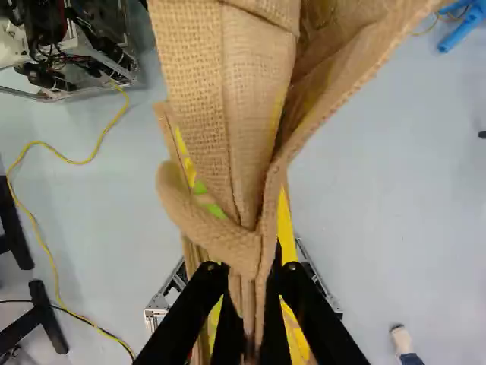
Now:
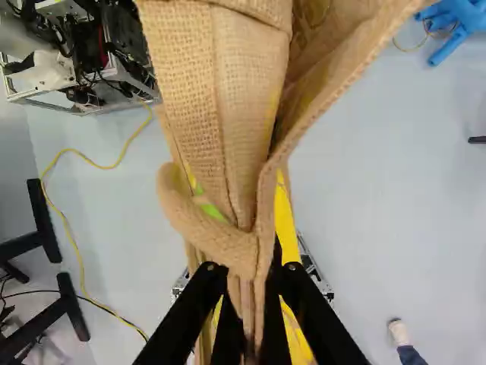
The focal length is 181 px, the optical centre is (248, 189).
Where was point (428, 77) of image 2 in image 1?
[438, 65]
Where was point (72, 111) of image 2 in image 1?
[36, 97]
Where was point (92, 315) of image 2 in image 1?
[69, 326]
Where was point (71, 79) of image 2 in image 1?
[23, 53]
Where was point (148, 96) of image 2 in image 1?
[124, 79]
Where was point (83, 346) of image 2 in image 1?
[61, 359]
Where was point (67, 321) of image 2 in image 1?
[43, 332]
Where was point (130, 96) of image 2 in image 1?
[99, 75]
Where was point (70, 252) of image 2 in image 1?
[42, 258]
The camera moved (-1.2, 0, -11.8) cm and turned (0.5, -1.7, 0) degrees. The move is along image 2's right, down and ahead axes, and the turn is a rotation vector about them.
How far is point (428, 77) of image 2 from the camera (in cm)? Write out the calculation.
In image 1: (438, 65)
Lens distortion: too large to triangulate
Depth by eye ≈ 95.8 cm
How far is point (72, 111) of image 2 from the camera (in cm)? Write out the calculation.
In image 1: (36, 97)
Lens distortion: too large to triangulate
Depth by eye ≈ 92.7 cm
